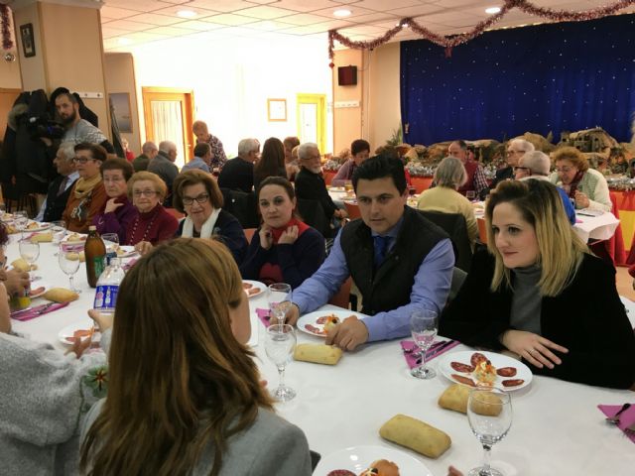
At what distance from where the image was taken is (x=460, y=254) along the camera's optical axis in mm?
3748

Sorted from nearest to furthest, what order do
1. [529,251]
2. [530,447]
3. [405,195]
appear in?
[530,447], [529,251], [405,195]

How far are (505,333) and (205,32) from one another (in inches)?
330

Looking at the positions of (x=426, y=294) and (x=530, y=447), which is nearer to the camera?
(x=530, y=447)

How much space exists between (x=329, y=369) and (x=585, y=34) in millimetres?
9087

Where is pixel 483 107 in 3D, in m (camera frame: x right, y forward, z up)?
(3.22, 9.92, 2.53)

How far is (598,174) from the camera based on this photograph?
4.68m

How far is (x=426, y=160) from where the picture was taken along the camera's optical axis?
28.7 ft

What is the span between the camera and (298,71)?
13031mm

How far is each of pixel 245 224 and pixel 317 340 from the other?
9.19ft

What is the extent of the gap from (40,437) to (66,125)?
210 inches

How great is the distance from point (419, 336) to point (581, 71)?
8.88 metres

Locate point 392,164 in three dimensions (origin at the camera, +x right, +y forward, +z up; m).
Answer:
(0.33, 2.22, 0.32)

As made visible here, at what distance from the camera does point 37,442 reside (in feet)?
3.86

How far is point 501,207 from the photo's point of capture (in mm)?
1854

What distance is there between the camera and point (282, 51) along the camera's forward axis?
11.9 metres

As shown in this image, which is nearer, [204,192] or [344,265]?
[344,265]

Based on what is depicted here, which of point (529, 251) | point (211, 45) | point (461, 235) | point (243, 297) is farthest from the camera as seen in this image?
point (211, 45)

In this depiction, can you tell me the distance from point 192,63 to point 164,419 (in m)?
11.4

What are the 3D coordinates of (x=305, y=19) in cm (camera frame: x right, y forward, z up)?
(-19, 786, 336)

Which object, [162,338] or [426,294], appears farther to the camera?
[426,294]

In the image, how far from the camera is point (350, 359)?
1.72 metres

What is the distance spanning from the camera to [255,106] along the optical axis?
40.8ft
